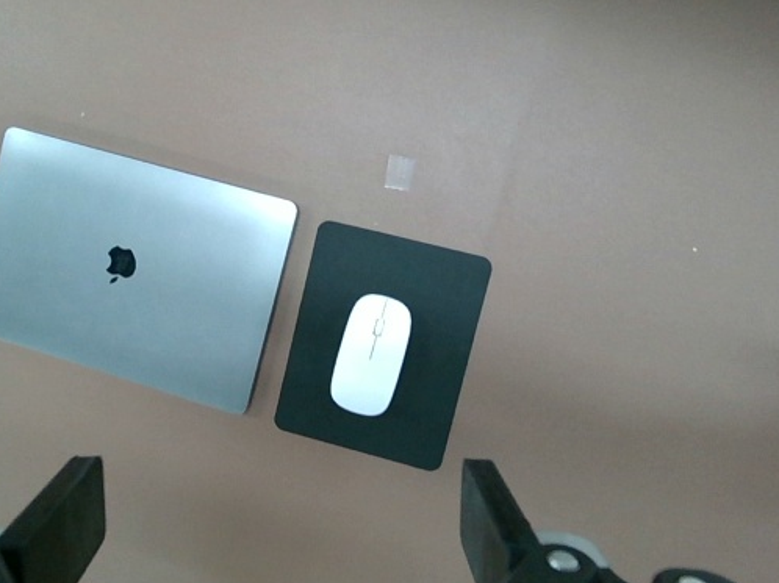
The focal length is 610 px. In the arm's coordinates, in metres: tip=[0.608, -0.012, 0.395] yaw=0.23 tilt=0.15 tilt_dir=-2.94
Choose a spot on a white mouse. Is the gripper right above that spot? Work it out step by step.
White mouse: at (377, 327)
Spot straight below the gripper: (376, 274)
Error right in the picture: about 0.001 m
Error up in the picture: about -0.048 m
Picture right, in the arm's axes = (cos(yaw), sin(yaw)) = (cos(0.23), sin(0.23)) = (0.974, 0.228)
Picture up, in the arm's axes = (-sin(yaw), cos(yaw)) = (-0.228, 0.974)
Move = error right * picture right + error up * picture up = 0.001 * (0.974, 0.228) + (-0.048) * (-0.228, 0.974) = (0.012, -0.047) m
Target = tip + move = (0.608, -0.012) + (0.012, -0.047) = (0.620, -0.059) m
Length of the move = sqrt(0.012^2 + (-0.047)^2) = 0.049 m
Lined up (within 0.02 m)? 0.049 >= 0.02, so no
